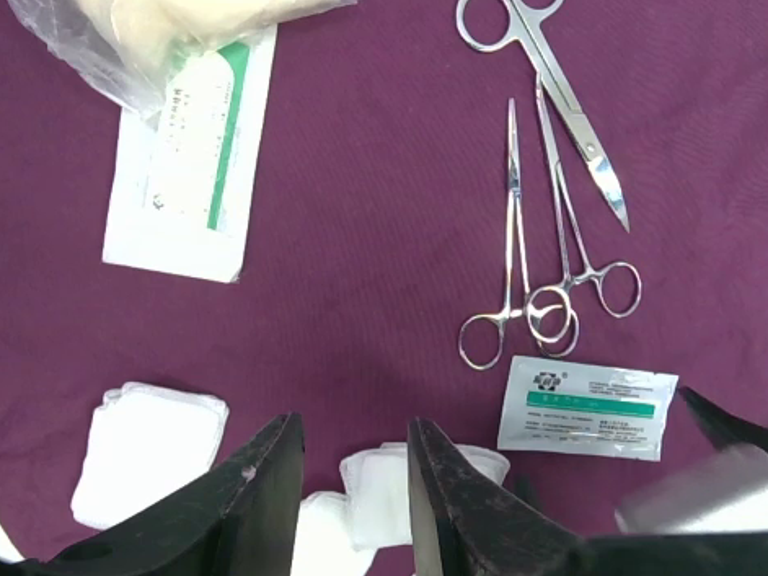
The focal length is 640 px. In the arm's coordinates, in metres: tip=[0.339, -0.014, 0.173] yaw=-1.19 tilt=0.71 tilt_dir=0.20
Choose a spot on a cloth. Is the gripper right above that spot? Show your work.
Cloth: at (734, 80)
Going straight down, the gripper lands at: (314, 330)
Offset right in the image ≈ 0.204 m
Offset up in the image ≈ 0.115 m
Image right, in the arm's axes = (cos(yaw), sin(yaw)) = (cos(-1.19), sin(-1.19)) = (0.372, -0.928)
Image up, in the arm's axes = (-sin(yaw), cos(yaw)) = (0.928, 0.372)
Move = offset right * image right + offset up * image up = 0.204 * (0.372, -0.928) + 0.115 * (0.928, 0.372) = (0.183, -0.147) m
Goal = tip + move = (0.339, -0.014) + (0.183, -0.147) = (0.522, -0.161) m
Distance to move = sqrt(0.183^2 + (-0.147)^2) = 0.235 m
Lined up (within 0.02 m)? 0.235 >= 0.02, so no
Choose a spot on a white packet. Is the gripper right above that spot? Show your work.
White packet: at (563, 407)
Going straight down, the gripper lands at: (314, 330)
Offset right in the image ≈ 0.127 m
Offset up in the image ≈ -0.044 m
Image right, in the arm's axes = (cos(yaw), sin(yaw)) = (cos(-1.19), sin(-1.19)) = (0.372, -0.928)
Image up, in the arm's axes = (-sin(yaw), cos(yaw)) = (0.928, 0.372)
Move = offset right * image right + offset up * image up = 0.127 * (0.372, -0.928) + (-0.044) * (0.928, 0.372) = (0.006, -0.134) m
Goal = tip + move = (0.339, -0.014) + (0.006, -0.134) = (0.345, -0.148) m
Distance to move = sqrt(0.006^2 + (-0.134)^2) = 0.134 m
Lined up (within 0.02 m)? 0.134 >= 0.02, so no
